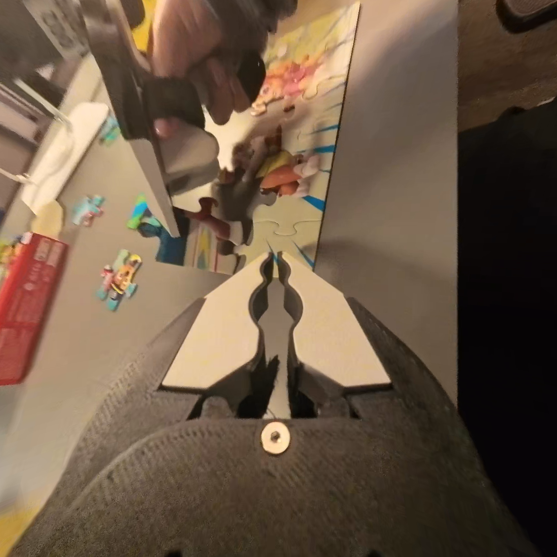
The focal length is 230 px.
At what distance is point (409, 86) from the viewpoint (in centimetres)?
16.8

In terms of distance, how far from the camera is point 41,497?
20.7cm

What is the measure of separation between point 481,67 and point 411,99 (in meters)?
1.166

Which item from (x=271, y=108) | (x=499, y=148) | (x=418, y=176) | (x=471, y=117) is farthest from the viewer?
(x=471, y=117)

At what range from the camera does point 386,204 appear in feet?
0.495

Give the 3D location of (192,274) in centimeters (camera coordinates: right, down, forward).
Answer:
(-7.7, -0.4, 20.7)

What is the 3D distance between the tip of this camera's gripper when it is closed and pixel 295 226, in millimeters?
36

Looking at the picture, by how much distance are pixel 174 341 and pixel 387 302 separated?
113 mm

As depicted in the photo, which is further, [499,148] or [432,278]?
[499,148]

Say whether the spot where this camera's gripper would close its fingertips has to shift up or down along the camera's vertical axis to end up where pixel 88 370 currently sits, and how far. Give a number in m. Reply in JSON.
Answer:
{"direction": "down", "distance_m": 0.106}

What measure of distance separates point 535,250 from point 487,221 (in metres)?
0.031

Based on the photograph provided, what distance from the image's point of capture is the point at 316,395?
0.233 feet

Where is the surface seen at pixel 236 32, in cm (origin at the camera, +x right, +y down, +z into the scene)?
(-2.9, -17.0, 16.1)

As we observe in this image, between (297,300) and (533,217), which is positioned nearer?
(297,300)

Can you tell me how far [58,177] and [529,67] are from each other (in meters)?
1.413

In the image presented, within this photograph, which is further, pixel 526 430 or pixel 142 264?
pixel 142 264

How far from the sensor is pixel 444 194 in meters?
0.138

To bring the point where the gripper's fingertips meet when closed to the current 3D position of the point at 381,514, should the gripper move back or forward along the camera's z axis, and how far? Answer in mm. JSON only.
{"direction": "back", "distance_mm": 112}

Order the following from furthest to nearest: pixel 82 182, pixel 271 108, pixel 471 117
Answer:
pixel 471 117
pixel 82 182
pixel 271 108

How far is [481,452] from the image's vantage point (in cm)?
10.5

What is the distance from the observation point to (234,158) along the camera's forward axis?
22.7 cm

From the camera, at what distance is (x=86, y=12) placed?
0.128m

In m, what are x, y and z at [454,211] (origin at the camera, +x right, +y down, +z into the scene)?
(0.100, -0.038, 0.133)

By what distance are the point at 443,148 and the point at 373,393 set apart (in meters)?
0.159

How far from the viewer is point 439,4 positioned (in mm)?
176

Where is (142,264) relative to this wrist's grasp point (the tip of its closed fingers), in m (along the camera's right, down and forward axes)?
(-0.142, 0.001, 0.091)

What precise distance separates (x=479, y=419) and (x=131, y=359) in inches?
9.65
